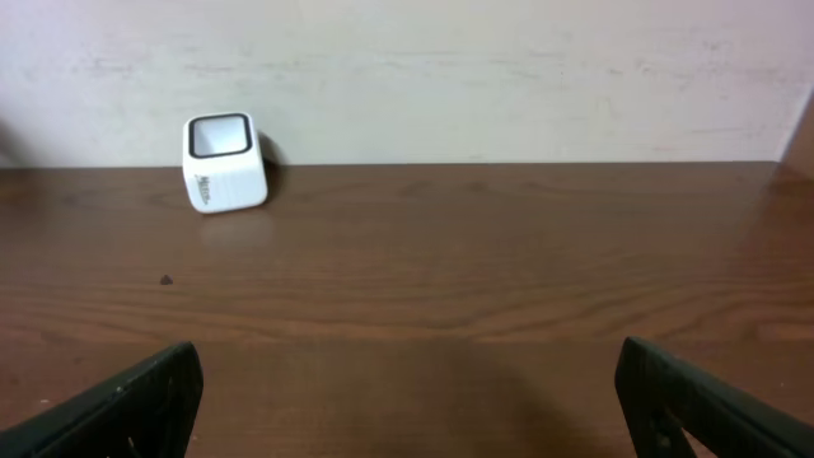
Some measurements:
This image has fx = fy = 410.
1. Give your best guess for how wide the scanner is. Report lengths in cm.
8.9 cm
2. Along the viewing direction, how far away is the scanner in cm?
47.6 cm
